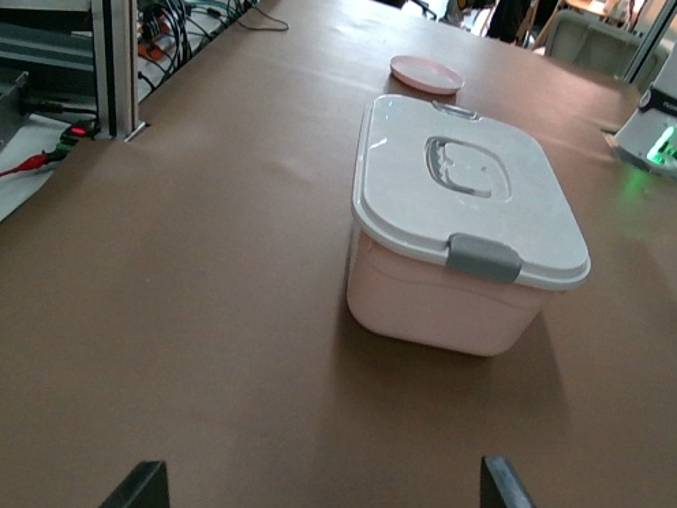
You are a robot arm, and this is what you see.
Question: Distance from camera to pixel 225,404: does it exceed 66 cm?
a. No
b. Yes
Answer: a

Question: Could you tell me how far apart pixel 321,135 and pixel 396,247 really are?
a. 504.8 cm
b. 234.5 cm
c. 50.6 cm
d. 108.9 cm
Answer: c

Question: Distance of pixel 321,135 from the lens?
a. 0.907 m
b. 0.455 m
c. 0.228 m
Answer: a

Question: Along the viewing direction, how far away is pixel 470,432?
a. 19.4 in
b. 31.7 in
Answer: a

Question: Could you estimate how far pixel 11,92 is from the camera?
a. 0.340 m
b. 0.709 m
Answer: b

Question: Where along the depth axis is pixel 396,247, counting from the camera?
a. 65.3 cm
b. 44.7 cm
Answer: b

